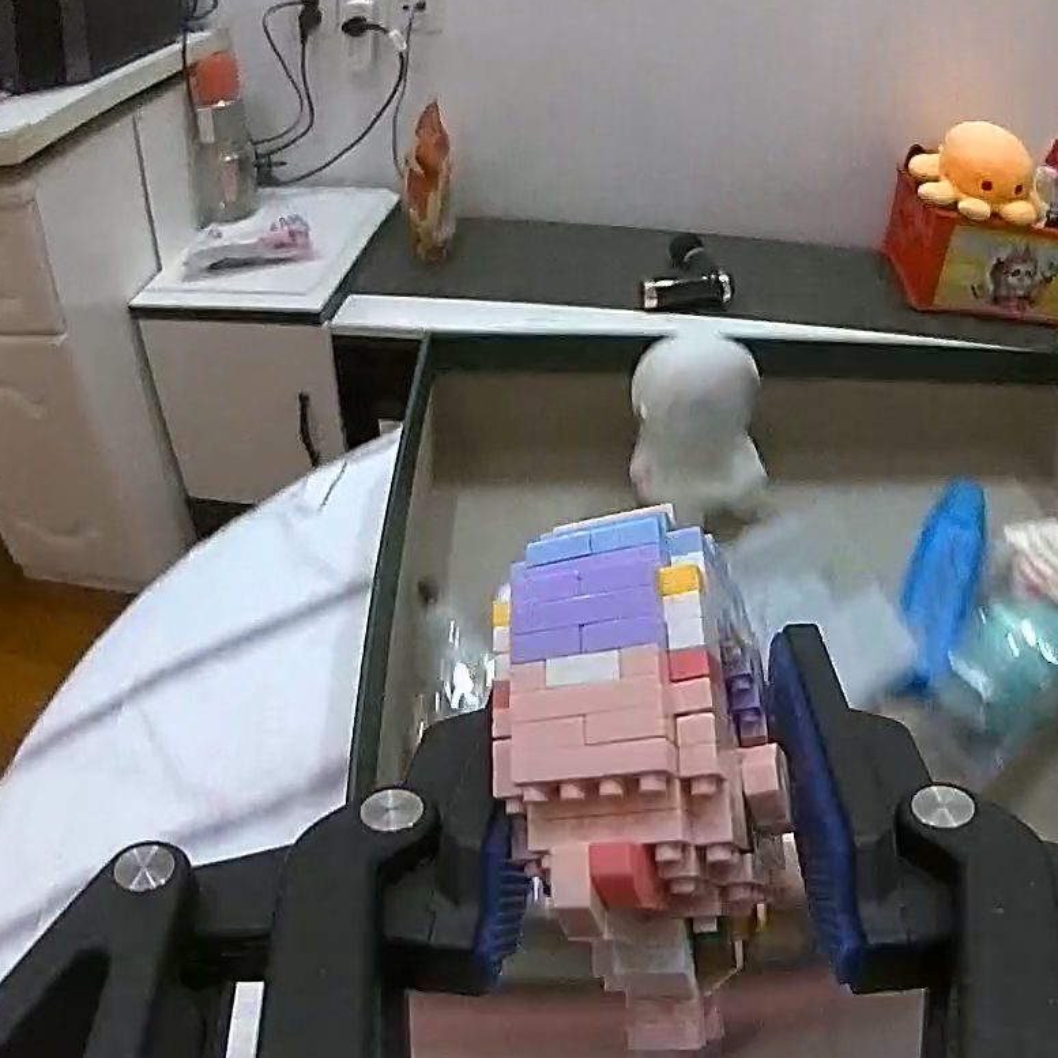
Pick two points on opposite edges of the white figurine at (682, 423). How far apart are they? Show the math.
Actual size ≈ 4.1 cm
Opposite edges: (636, 427), (752, 418)
Apparent size = √((752 − 636)² + (427 − 418)²) = 116 px
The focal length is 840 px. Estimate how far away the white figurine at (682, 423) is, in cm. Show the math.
Distance = focal length × actual size / apparent size = 840 × 4.1 / 116 = 29.7 cm
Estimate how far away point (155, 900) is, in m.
0.06
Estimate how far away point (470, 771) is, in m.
0.09
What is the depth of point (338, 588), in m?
0.28
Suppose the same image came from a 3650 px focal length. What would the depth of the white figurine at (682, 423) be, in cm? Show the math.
Distance = focal length × actual size / apparent size = 3650 × 4.1 / 116 = 129.0 cm
